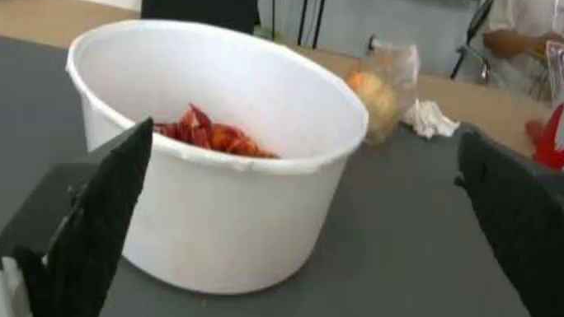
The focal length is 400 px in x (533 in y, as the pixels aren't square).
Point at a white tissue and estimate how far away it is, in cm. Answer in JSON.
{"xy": [423, 117], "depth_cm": 58.8}
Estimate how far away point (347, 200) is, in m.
0.413
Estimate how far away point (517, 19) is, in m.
1.938
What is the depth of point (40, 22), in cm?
60.6
